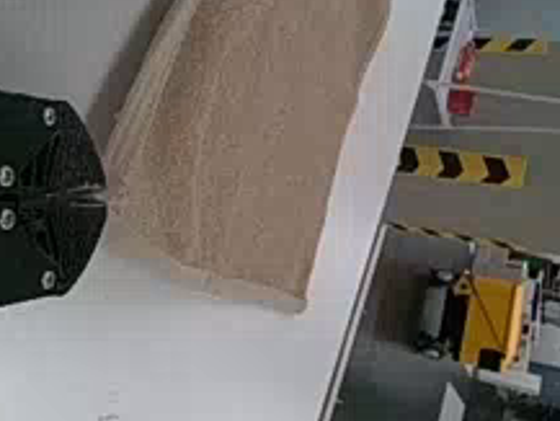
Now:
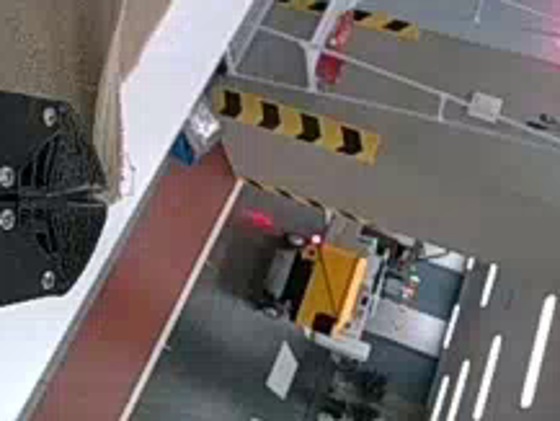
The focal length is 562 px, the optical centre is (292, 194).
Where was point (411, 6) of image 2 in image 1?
[532, 21]
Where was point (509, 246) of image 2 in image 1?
out of view
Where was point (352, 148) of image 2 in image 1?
[498, 177]
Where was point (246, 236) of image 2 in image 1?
[395, 279]
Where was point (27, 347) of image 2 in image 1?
out of view
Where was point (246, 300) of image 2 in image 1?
[405, 345]
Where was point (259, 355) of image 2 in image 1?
[425, 399]
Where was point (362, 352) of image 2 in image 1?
[533, 385]
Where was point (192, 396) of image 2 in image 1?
out of view
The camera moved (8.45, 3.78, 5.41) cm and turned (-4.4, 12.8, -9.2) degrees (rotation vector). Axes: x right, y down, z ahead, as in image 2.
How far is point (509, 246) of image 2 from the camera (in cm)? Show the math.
Same point in image 1: out of view, so can't triangulate
Depth by eye: about 258.8 cm
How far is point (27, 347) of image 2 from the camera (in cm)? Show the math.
Same point in image 1: out of view, so can't triangulate
Depth by eye: about 48.5 cm
